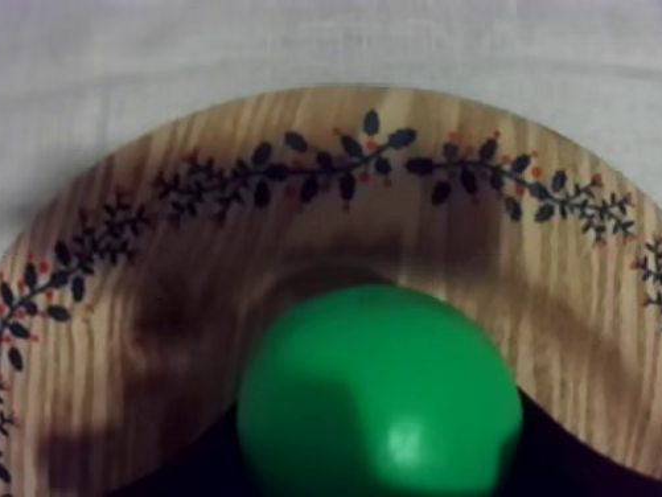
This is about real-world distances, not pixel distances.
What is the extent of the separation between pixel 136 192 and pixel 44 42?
8.3 centimetres

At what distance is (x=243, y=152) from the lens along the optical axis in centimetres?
15.8

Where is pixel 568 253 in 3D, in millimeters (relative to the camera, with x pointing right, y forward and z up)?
(78, 156, -1)

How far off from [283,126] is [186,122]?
3.1 centimetres

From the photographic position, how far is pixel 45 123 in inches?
6.51

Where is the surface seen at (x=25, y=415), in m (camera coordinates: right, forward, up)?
(-0.107, 0.147, -0.057)

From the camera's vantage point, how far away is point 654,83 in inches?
6.87

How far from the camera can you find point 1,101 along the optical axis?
0.542ft

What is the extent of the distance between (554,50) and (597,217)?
0.069m

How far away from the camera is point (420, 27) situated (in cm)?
17.3

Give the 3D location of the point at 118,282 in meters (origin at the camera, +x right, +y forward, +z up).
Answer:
(-0.069, 0.154, -0.011)

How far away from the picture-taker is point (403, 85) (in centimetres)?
17.1

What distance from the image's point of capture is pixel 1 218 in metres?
0.162

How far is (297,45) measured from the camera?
0.560 feet

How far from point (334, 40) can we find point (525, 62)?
2.81 inches

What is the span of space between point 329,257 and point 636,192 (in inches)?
4.34

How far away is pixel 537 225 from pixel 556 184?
1.6 centimetres

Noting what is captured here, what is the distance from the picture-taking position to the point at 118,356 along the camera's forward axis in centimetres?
15.3
